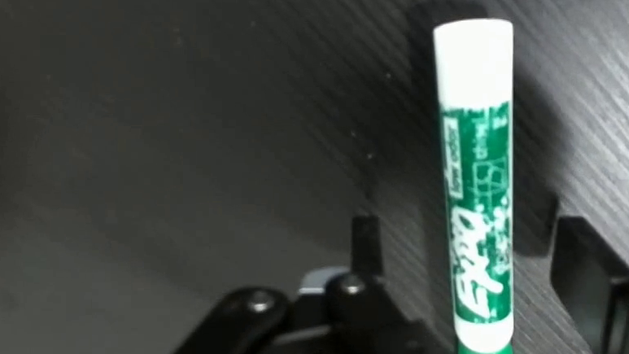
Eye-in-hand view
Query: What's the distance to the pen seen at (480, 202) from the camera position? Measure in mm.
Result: approx. 144 millimeters
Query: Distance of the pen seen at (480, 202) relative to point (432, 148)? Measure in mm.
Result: approx. 24 millimeters
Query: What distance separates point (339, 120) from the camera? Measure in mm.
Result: approx. 161 millimeters
